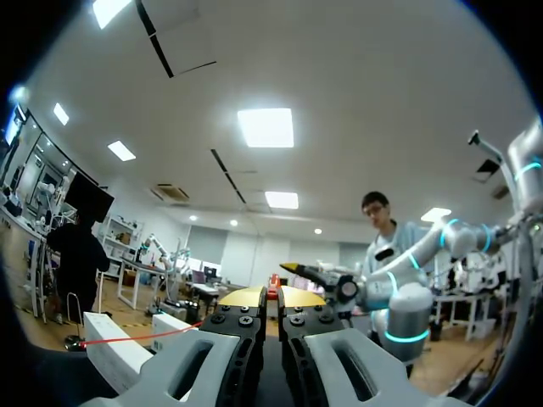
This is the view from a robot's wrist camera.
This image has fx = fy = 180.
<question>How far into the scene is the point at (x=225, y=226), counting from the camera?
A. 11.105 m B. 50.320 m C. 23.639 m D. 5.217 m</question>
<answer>D.</answer>
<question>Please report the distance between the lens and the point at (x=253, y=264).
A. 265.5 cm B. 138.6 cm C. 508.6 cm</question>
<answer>C.</answer>
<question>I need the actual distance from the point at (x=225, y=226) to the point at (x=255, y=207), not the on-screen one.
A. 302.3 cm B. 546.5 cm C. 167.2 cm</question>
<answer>C.</answer>
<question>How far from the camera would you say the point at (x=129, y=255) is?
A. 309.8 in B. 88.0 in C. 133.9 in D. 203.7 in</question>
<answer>C.</answer>
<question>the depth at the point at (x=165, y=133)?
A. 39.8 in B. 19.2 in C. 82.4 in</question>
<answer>C.</answer>
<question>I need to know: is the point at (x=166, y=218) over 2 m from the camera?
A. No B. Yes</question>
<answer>B.</answer>
